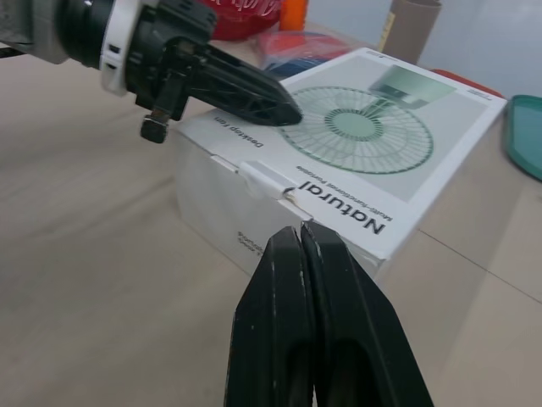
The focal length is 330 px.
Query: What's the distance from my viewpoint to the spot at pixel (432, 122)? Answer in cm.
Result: Roughly 25.1 cm from the viewpoint.
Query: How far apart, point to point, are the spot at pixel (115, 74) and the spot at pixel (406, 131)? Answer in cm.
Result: Looks like 19.1 cm.
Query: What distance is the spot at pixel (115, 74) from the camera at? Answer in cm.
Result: 18.1 cm or so.
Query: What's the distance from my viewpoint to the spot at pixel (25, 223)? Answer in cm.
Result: It's about 24.8 cm away.
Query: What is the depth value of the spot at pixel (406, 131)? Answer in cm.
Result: The camera is 23.8 cm from the spot at pixel (406, 131).
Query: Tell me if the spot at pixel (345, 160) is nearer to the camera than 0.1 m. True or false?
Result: false
